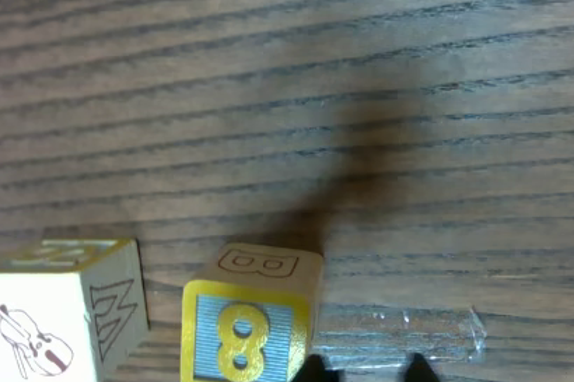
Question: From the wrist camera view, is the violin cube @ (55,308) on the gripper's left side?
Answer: yes

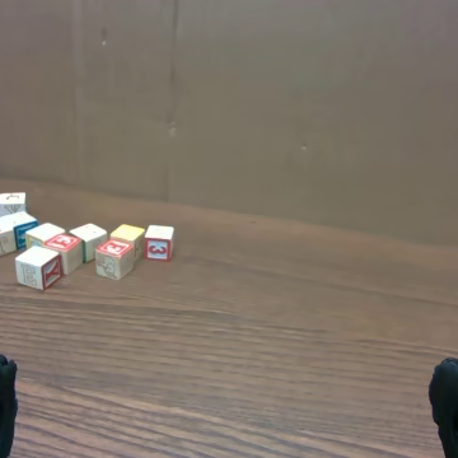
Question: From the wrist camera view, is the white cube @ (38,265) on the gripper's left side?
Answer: yes

